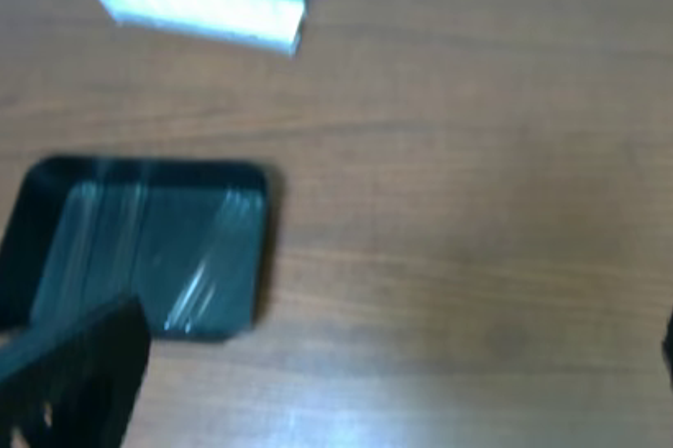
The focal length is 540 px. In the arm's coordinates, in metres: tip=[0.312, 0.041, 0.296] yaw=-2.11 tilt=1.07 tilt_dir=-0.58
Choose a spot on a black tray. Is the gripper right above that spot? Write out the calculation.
Black tray: at (141, 227)
Spot straight below the gripper: (402, 399)
Error right in the image ≈ -0.210 m
Error up in the image ≈ 0.115 m
Image right, in the arm's axes = (cos(yaw), sin(yaw)) = (cos(-2.11), sin(-2.11)) = (-0.513, -0.858)
Image up, in the arm's axes = (-sin(yaw), cos(yaw)) = (0.858, -0.513)
Move = error right × image right + error up × image up = -0.210 × (-0.513, -0.858) + 0.115 × (0.858, -0.513) = (0.206, 0.121) m
Goal = tip + move = (0.312, 0.041) + (0.206, 0.121) = (0.518, 0.162) m
Distance to move = √(0.206² + 0.121²) = 0.239 m
Lined up (within 0.02 m)? 0.239 ≥ 0.02, so no
